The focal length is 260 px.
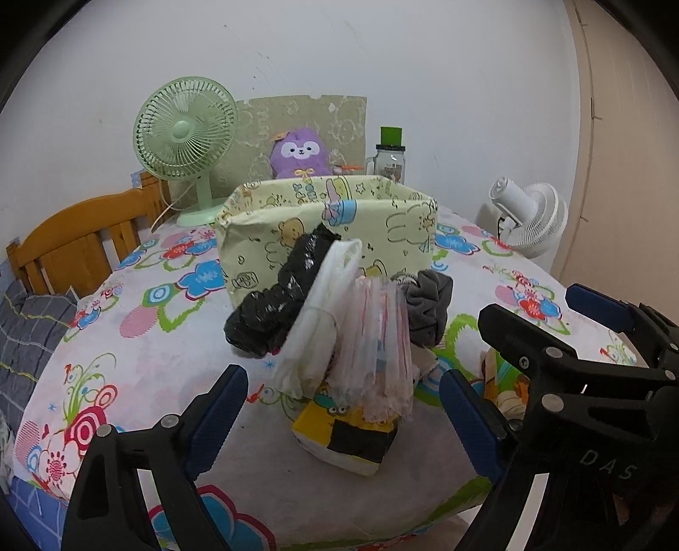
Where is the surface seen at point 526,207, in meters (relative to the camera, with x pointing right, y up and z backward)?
(0.578, 0.278, -0.632)

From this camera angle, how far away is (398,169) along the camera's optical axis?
1.841 ft

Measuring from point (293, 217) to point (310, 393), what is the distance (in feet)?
0.414

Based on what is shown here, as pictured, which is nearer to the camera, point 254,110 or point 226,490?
point 226,490

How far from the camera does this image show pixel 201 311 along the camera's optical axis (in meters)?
0.241

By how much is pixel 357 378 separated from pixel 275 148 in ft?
1.980

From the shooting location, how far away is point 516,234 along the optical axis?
0.693m

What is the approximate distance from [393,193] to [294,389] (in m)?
0.253

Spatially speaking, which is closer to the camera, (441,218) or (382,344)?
(382,344)

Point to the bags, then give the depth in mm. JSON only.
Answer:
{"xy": [360, 330], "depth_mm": 148}

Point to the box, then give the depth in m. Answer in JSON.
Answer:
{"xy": [382, 237], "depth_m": 0.219}

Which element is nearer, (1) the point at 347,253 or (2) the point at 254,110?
(1) the point at 347,253

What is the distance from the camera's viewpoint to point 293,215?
18.9 cm

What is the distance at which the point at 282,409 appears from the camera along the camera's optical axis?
0.157m

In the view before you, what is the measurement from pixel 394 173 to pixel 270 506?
2.087 feet

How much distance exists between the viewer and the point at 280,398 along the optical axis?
0.541 ft

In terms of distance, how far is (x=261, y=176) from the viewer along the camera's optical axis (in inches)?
24.71

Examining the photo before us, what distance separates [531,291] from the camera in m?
0.273

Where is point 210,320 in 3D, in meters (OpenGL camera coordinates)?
(-0.128, -0.024, -0.230)
